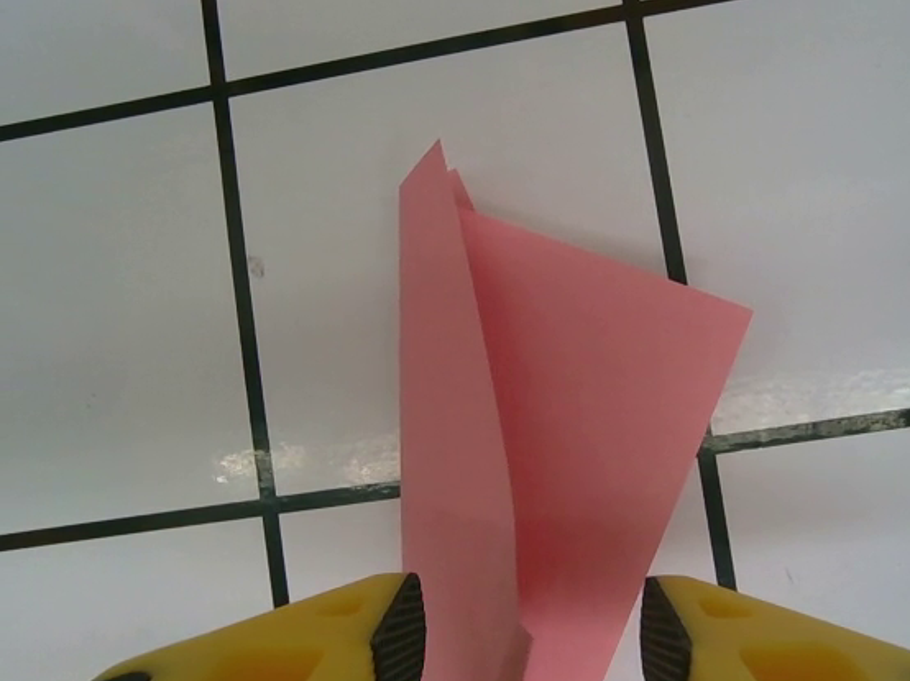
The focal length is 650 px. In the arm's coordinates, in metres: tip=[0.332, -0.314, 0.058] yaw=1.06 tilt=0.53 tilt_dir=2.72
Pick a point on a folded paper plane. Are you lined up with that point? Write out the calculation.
Folded paper plane: at (575, 397)
Where the gripper would land: (542, 538)
Gap right in the image ≈ 0.007 m
Gap up in the image ≈ 0.030 m
Image right, in the arm's axes = (cos(yaw), sin(yaw)) = (cos(1.06), sin(1.06)) = (0.489, 0.872)
Image up, in the arm's axes = (-sin(yaw), cos(yaw)) = (-0.872, 0.489)
Move = gap right × image right + gap up × image up = 0.007 × (0.489, 0.872) + 0.030 × (-0.872, 0.489) = (-0.023, 0.021) m
New position = tip + move = (0.332, -0.314) + (-0.023, 0.021) = (0.309, -0.293) m
Length of the move = √((-0.023)² + 0.021²) = 0.031 m
Lined up (within 0.02 m)? 0.031 ≥ 0.02, so no
